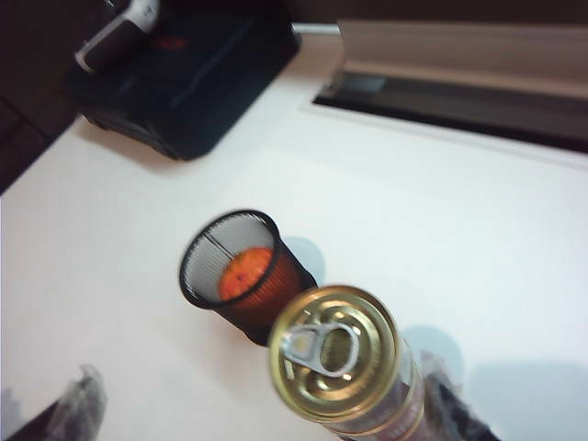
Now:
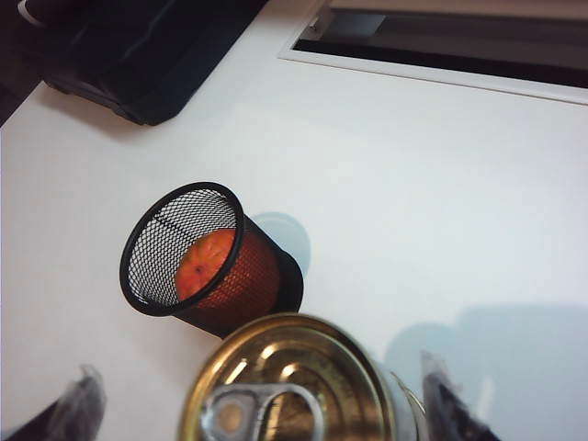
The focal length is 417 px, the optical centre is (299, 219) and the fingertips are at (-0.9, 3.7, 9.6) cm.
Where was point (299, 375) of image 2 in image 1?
[344, 320]
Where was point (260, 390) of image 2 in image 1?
[319, 327]
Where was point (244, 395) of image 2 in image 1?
[309, 331]
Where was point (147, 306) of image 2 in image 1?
[198, 301]
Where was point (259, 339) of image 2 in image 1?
[317, 300]
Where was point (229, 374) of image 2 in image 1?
[298, 320]
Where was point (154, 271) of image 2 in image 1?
[202, 276]
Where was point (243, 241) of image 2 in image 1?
[279, 256]
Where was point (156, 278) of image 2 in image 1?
[204, 282]
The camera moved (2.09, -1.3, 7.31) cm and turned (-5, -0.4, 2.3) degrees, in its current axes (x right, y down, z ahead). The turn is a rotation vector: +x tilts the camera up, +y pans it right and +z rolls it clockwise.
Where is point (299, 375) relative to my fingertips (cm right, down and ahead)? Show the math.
Same point in image 1: (344, 320)
Lens distortion: small
Corrected for the turn = (344, 320) rotated by (5, 0.4, -2.3) degrees = (349, 280)
Disparity in y = 280 − 375 = -95 px
Pixels from centre = 280 − 219 = 61 px
Depth = (focal length × move down − pixels from centre × move ahead) ÷ disparity = (417 × (-1.3) − 61 × 7.31) ÷ (-95) = (-542.1 − 445.91) ÷ (-95) = -988.01 ÷ (-95) = 10.4 cm
Right of the camera = (x − centre x) × depth ÷ focal length = (299 − 299) × 10.4 ÷ 417 = 0.0 cm
Down from the camera = (y − centre y) × depth ÷ focal length = (375 − 219) × 10.4 ÷ 417 = 3.9 cm
From the fingertips = (right, down, depth) − fingertips = (0.0, 3.9, 10.4) − (-0.9, 3.7, 9.6) = (0.9, 0.2, 0.8) cm
If I closed now, would that point be between the fingertips? maybe
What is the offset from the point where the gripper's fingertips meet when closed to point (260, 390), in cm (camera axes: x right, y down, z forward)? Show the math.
Same point in image 1: (319, 327)
Lens distortion: small
Corrected for the turn = (319, 327) rotated by (5, 0.4, -2.3) degrees = (325, 288)
Disparity in y = 288 − 390 = -102 px
Pixels from centre = 288 − 219 = 69 px
Depth = (focal length × move down − pixels from centre × move ahead) ÷ disparity = (417 × (-1.3) − 69 × 7.31) ÷ (-102) = (-542.1 − 504.39) ÷ (-102) = -1046.49 ÷ (-102) = 10.3 cm
Right of the camera = (x − centre x) × depth ÷ focal length = (260 − 299) × 10.3 ÷ 417 = -1.0 cm
Down from the camera = (y − centre y) × depth ÷ focal length = (390 − 219) × 10.3 ÷ 417 = 4.2 cm
From the fingertips = (right, down, depth) − fingertips = (-1.0, 4.2, 10.3) − (-0.9, 3.7, 9.6) = (-0.1, 0.5, 0.7) cm
If I closed now, would that point be between the fingertips? yes
